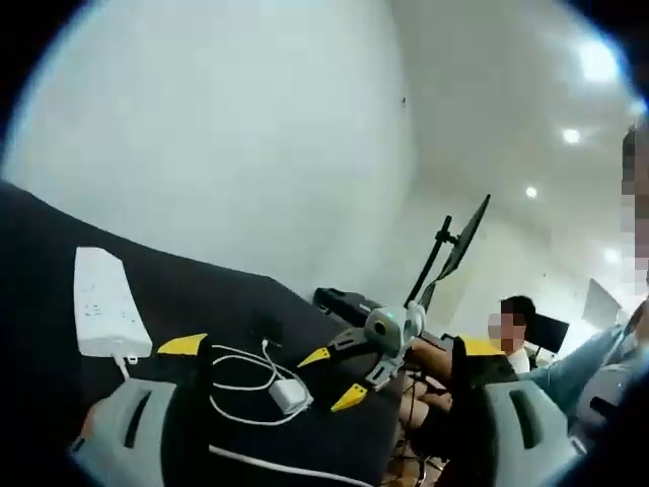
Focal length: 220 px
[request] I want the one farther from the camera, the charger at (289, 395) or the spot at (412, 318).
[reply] spot at (412, 318)
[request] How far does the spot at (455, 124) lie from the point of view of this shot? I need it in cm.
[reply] 152.9
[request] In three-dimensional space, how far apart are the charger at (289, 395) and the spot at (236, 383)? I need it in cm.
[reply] 7.5
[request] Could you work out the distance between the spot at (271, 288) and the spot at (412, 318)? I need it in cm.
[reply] 62.0
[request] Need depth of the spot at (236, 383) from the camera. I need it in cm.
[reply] 23.1
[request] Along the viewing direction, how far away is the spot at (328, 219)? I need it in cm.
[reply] 115.6
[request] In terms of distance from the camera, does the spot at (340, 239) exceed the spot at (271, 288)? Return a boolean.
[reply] true
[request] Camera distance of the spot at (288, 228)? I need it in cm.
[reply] 91.6
